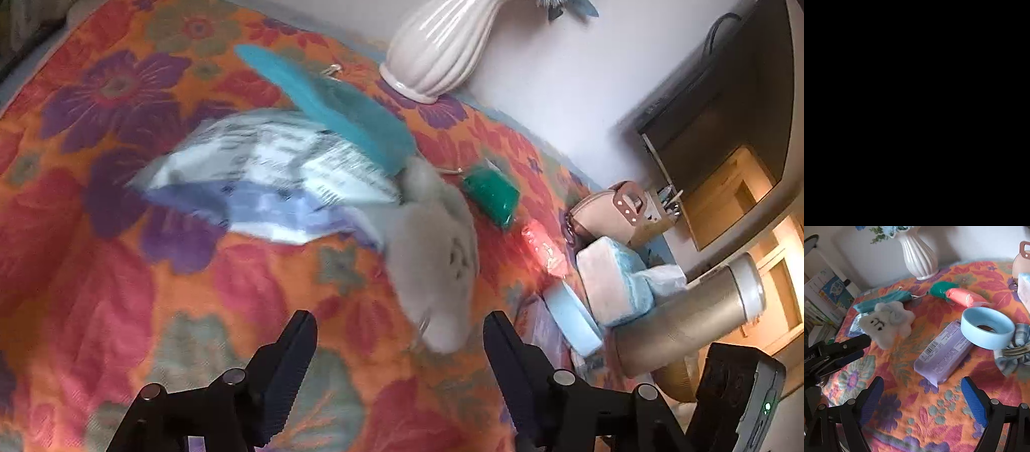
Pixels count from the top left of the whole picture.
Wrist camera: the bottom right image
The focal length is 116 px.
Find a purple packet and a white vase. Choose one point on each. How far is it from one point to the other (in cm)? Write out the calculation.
Purple packet: at (944, 356), depth ≈ 12.8 cm
White vase: at (918, 256), depth ≈ 24.3 cm
Gap across the image ≈ 25.8 cm
Depth gap = 24.3 − 12.8 = 11.5 cm
Total distance = √(gap across the image² + depth gap²) = √(25.8² + 11.5²) = 28.2 cm
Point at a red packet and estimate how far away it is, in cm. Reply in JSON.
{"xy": [964, 299], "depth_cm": 15.3}
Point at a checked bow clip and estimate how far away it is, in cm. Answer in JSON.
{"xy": [1018, 353], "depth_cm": 9.3}
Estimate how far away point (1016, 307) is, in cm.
13.4
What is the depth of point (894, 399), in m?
0.141
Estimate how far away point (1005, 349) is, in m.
0.105
